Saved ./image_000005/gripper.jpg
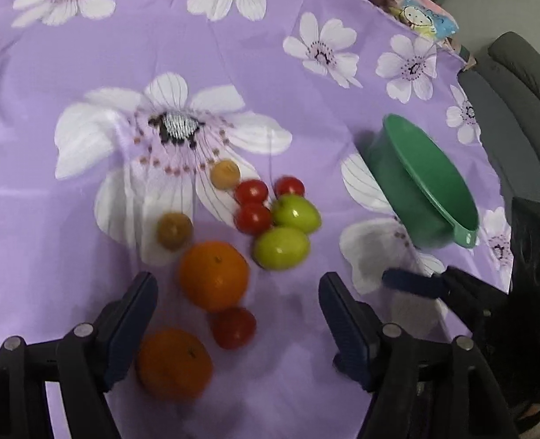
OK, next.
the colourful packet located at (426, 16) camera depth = 0.547 meters
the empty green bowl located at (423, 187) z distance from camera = 0.254 meters
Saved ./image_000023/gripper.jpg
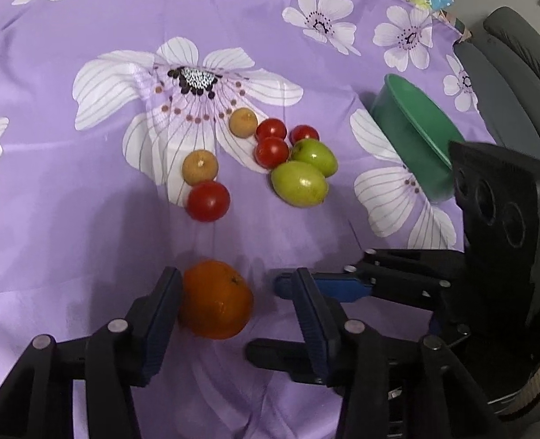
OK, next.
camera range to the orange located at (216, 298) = 0.123 meters
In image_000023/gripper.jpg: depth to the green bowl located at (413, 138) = 0.274 meters
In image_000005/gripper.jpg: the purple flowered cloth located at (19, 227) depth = 0.134 meters
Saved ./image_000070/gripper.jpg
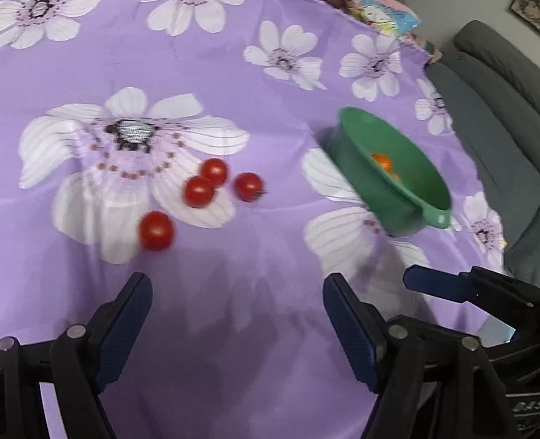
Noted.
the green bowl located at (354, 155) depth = 0.288 meters
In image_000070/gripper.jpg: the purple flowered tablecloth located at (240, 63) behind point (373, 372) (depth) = 0.430 meters
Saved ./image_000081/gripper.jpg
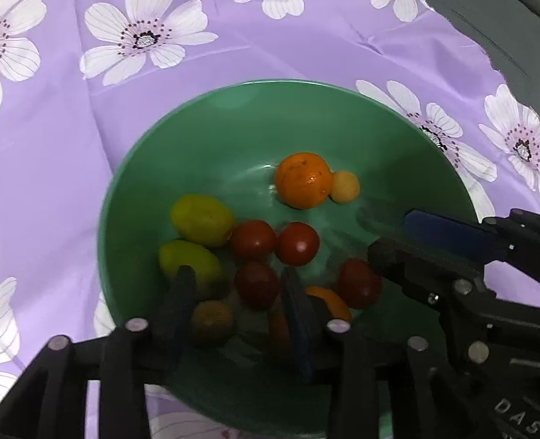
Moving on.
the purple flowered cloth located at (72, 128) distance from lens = 0.233 meters
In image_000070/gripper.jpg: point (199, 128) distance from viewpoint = 0.253 meters
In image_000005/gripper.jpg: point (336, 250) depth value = 0.262 meters
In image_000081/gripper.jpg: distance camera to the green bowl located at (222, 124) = 0.179 meters
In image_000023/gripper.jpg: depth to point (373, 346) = 0.072 meters
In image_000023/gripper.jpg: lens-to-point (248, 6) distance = 0.430 meters
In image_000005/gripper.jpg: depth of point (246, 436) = 0.134 meters
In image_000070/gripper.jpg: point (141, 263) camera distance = 0.176 meters
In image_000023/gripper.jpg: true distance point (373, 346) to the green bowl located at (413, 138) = 0.276 meters
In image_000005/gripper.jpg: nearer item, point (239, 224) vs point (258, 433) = point (258, 433)
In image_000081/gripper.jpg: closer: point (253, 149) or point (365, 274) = point (365, 274)
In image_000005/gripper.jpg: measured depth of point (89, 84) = 0.226 meters
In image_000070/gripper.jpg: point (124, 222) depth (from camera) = 0.188 meters
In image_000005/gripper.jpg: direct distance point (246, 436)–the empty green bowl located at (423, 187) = 0.274 meters
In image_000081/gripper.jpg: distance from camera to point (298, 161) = 0.191 meters
